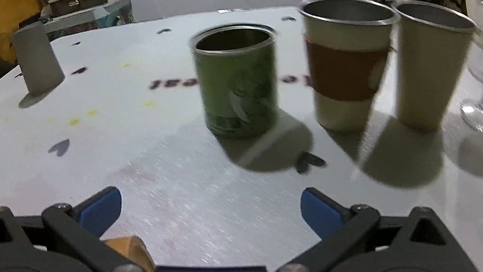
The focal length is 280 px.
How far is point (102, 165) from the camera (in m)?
0.240
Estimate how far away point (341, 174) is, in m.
0.191
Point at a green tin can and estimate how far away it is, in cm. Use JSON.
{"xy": [236, 83], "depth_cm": 21.3}
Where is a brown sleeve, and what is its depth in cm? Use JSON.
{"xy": [347, 62], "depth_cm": 18.3}
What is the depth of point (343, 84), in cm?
19.5
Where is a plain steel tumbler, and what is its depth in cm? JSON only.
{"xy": [430, 66], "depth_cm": 17.1}
